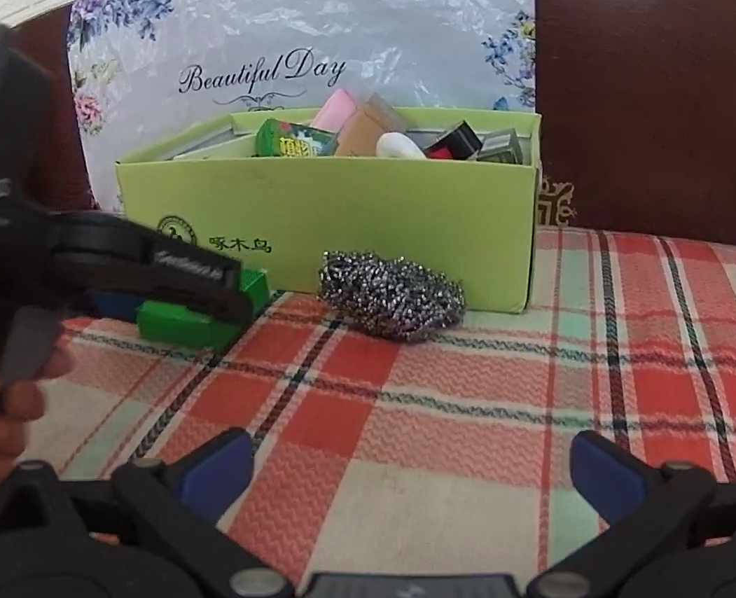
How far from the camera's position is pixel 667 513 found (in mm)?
67

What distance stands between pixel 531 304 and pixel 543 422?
9.8 centimetres

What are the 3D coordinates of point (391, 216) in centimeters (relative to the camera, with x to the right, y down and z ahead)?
(1.2, -4.5, 27.9)

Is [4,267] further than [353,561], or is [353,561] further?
[353,561]

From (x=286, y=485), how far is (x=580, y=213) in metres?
0.330

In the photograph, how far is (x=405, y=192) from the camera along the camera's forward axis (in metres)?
0.270

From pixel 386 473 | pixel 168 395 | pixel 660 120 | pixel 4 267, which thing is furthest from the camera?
pixel 660 120

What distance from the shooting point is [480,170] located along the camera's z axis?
0.251 m

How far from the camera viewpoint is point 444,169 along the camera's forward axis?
0.843ft

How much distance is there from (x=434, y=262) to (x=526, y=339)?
0.066 meters

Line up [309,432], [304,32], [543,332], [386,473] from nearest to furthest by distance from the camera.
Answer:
[386,473] < [309,432] < [543,332] < [304,32]

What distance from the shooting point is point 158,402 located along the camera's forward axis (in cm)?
24.1

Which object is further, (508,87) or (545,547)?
(508,87)

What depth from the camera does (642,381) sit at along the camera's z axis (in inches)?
9.04

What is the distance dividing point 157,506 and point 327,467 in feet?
0.440

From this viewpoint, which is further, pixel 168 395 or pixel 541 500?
pixel 168 395

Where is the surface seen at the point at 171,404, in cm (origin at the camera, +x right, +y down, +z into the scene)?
(-9.7, 5.1, 24.0)

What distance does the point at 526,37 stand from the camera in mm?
353

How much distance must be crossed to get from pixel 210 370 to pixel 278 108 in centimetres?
27.2

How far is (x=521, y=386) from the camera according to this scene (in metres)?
0.239

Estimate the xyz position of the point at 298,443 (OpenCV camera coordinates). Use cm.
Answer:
(-3.0, 6.1, 21.5)

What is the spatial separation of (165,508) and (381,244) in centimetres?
22.9

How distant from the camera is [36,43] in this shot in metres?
0.485
